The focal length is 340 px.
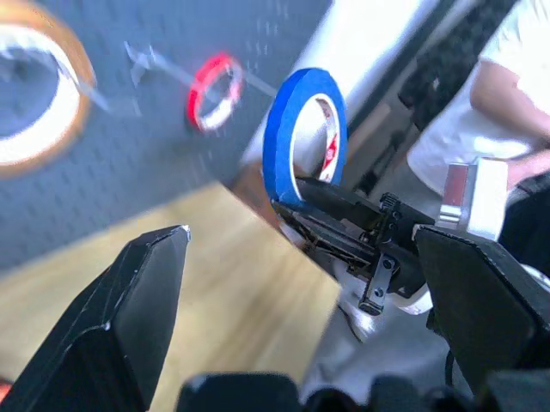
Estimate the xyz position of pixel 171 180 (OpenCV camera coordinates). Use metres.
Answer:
(-0.133, -0.035, 0.438)

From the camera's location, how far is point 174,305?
9.2 cm

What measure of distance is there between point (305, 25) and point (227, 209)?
0.294 m

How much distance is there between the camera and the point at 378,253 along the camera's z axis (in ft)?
0.673

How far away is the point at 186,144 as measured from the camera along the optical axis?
1.340ft

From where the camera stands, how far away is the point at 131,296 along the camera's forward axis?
6.7 centimetres

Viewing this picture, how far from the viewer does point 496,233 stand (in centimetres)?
17.2

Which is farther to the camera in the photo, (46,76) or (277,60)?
(277,60)

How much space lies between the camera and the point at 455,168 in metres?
0.210

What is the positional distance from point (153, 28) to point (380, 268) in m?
0.235

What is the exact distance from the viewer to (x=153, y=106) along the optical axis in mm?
313

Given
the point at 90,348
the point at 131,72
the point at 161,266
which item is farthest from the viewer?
the point at 131,72

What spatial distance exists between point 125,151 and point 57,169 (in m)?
0.068

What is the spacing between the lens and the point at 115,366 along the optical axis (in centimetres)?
6.3

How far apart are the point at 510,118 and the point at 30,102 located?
3.086ft

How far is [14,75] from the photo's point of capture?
7.42 inches

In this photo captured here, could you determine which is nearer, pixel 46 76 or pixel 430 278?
pixel 430 278

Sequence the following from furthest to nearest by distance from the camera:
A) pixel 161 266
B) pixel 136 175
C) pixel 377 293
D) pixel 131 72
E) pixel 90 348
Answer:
pixel 136 175, pixel 131 72, pixel 377 293, pixel 161 266, pixel 90 348

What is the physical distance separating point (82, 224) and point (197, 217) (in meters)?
0.179

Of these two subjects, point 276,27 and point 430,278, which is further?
point 276,27

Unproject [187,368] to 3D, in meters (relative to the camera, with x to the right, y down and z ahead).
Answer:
(-0.085, 0.159, 0.331)

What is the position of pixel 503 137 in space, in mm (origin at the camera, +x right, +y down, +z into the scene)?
(573, -176, 840)

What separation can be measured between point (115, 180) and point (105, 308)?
1.008 feet
